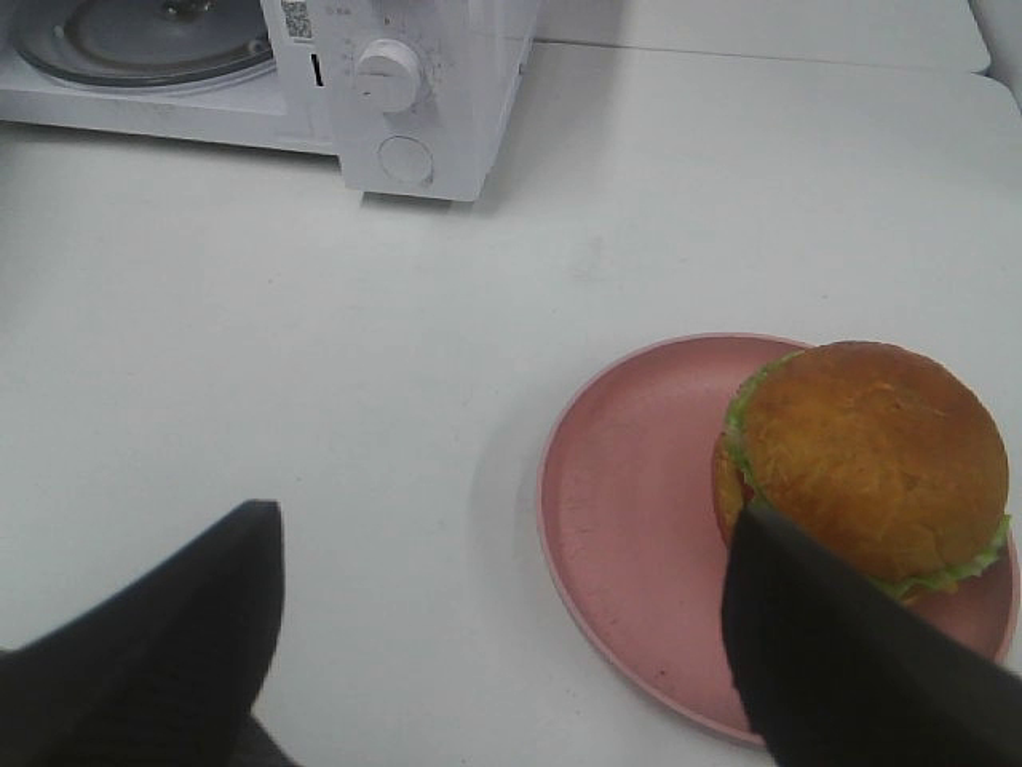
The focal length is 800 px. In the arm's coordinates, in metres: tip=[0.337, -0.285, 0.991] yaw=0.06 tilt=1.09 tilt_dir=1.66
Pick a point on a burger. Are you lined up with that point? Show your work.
Burger: at (861, 465)
Spot straight below the gripper: below the image
Error right in the image ≈ 0.119 m
Error up in the image ≈ 0.098 m
Image right, in the arm's axes = (cos(yaw), sin(yaw)) = (cos(0.06), sin(0.06)) = (0.998, 0.060)
Image up, in the arm's axes = (-sin(yaw), cos(yaw)) = (-0.060, 0.998)
Move = error right × image right + error up × image up = 0.119 × (0.998, 0.060) + 0.098 × (-0.060, 0.998) = (0.113, 0.105) m
Goal = tip + move = (0.337, -0.285) + (0.113, 0.105) = (0.450, -0.180) m
Distance to move = √(0.113² + 0.105²) = 0.154 m
Lined up (within 0.02 m)? 0.154 ≥ 0.02, so no
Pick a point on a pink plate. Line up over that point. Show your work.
Pink plate: at (623, 528)
Spot straight below the gripper: below the image
Error right in the image ≈ 0.048 m
Error up in the image ≈ 0.130 m
Image right, in the arm's axes = (cos(yaw), sin(yaw)) = (cos(0.06), sin(0.06)) = (0.998, 0.060)
Image up, in the arm's axes = (-sin(yaw), cos(yaw)) = (-0.060, 0.998)
Move = error right × image right + error up × image up = 0.048 × (0.998, 0.060) + 0.130 × (-0.060, 0.998) = (0.040, 0.133) m
Goal = tip + move = (0.337, -0.285) + (0.040, 0.133) = (0.377, -0.152) m
Distance to move = √(0.040² + 0.133²) = 0.139 m
Lined up to begin with (within 0.02 m)? 0.139 ≥ 0.02, so no
